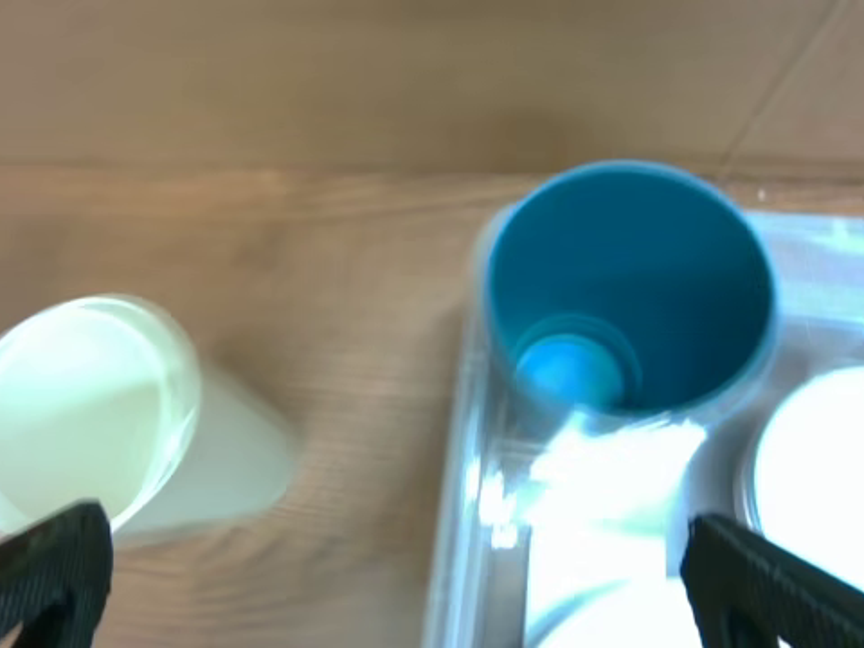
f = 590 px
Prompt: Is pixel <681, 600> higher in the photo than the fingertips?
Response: No.

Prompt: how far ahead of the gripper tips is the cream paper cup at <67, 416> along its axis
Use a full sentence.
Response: In the pointing direction, the distance still to close between the jaws and the cream paper cup at <67, 416> is 4.5 inches.

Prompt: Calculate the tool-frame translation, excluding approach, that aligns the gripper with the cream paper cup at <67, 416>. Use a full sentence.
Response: The in-plane displacement from the gripper axis to the cream paper cup at <67, 416> amounts to 5.1 inches to the left and 2.3 inches down.

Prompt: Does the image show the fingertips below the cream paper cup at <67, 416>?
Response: Yes.

